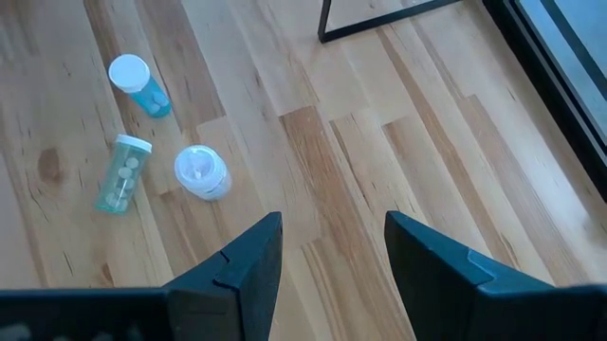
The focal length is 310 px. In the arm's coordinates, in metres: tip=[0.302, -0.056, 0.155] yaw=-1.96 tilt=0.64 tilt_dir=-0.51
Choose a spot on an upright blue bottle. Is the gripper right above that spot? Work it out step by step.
Upright blue bottle: pixel (142, 85)
Spot straight below the gripper: (306, 242)
Offset right in the picture ≈ -0.127 m
Offset up in the picture ≈ 0.109 m
Picture right, in the arm's axes = (cos(yaw), sin(yaw)) = (cos(-1.96), sin(-1.96)) = (-0.379, -0.925)
Picture up, in the arm's axes = (-sin(yaw), cos(yaw)) = (0.925, -0.379)
Move = offset right * picture right + offset up * picture up = -0.127 * (-0.379, -0.925) + 0.109 * (0.925, -0.379) = (0.149, 0.076) m
Goal = tip + move = (0.302, -0.056) + (0.149, 0.076) = (0.451, 0.020) m
Length of the move = sqrt(0.149^2 + 0.076^2) = 0.167 m
Lined up (within 0.02 m)? 0.167 >= 0.02, so no
